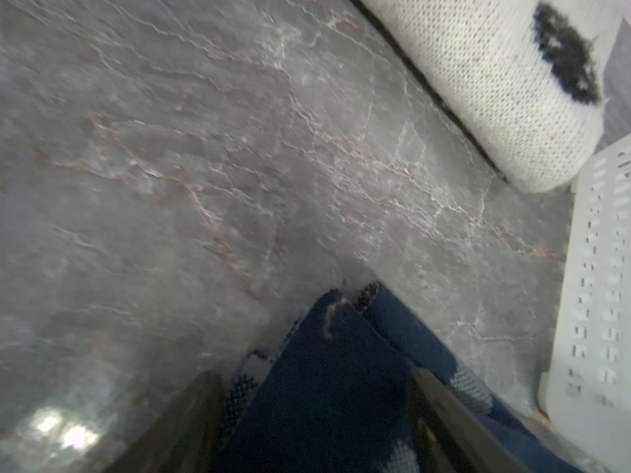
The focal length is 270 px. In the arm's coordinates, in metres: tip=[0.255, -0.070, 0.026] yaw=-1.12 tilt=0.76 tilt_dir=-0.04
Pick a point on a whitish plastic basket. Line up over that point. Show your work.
Whitish plastic basket: pixel (615, 391)
Spot straight below the gripper: (297, 374)
Error right in the picture ≈ 0.158 m
Error up in the picture ≈ -0.018 m
Picture right, in the arm's axes = (cos(yaw), sin(yaw)) = (cos(-1.12), sin(-1.12)) = (0.436, -0.900)
Picture up, in the arm's axes = (-sin(yaw), cos(yaw)) = (0.900, 0.436)
Move = error right × picture right + error up × picture up = 0.158 × (0.436, -0.900) + (-0.018) × (0.900, 0.436) = (0.053, -0.150) m
New position = tip + move = (0.255, -0.070) + (0.053, -0.150) = (0.308, -0.220) m
Length of the move = √(0.053² + (-0.150)²) = 0.159 m
Lined up to begin with (within 0.02 m)? 0.159 ≥ 0.02, so no
